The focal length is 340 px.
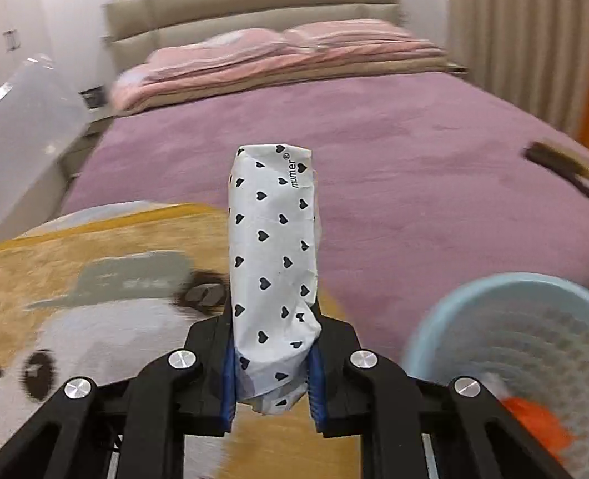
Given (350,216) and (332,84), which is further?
(332,84)

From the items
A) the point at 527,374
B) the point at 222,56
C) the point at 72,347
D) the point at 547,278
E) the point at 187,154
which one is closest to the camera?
the point at 72,347

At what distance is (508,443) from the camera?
52mm

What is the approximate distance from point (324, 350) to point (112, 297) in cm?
26.9

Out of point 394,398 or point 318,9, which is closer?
point 394,398

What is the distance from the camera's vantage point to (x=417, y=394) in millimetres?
69

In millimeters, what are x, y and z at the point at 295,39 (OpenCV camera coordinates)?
(17, -967, 1466)

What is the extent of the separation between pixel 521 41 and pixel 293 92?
56.06 inches

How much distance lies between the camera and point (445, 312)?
27.7cm

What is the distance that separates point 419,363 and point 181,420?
223 mm

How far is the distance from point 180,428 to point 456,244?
607 millimetres

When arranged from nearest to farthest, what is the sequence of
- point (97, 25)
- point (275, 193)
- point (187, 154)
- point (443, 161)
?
point (275, 193), point (443, 161), point (187, 154), point (97, 25)

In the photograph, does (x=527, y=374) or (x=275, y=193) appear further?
(x=527, y=374)

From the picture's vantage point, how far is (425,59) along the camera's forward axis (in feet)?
5.034

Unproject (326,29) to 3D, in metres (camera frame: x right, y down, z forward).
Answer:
(0.178, -1.053, 1.490)

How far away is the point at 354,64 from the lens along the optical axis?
4.809 feet

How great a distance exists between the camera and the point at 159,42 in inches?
64.47

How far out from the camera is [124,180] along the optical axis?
0.872m

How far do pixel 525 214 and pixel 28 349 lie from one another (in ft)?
2.839

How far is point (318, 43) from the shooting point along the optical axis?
4.703ft

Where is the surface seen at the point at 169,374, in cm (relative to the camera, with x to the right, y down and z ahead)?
(-2.9, 3.2, 7.3)

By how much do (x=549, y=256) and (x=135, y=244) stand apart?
0.694 m

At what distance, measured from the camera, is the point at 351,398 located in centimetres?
7.4
